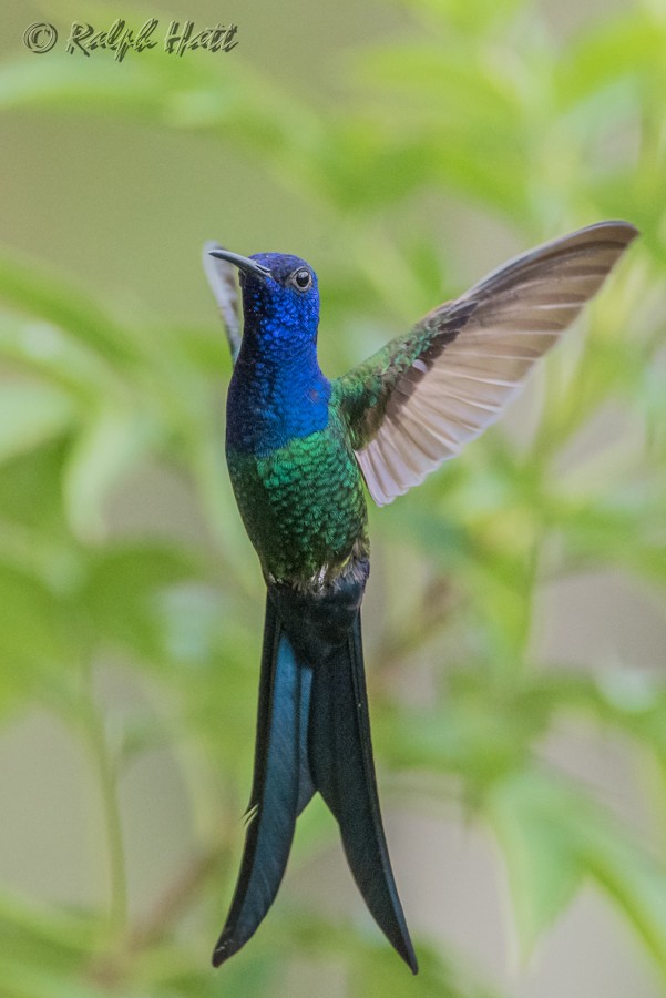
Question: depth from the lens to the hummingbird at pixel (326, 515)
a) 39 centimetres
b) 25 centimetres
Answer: a

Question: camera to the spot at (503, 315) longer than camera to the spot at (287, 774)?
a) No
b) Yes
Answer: b

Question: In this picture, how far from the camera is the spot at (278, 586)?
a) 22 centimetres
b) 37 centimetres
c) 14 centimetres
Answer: b

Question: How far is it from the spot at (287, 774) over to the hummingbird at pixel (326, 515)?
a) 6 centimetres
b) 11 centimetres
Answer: a

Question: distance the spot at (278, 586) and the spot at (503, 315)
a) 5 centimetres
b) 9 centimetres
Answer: b

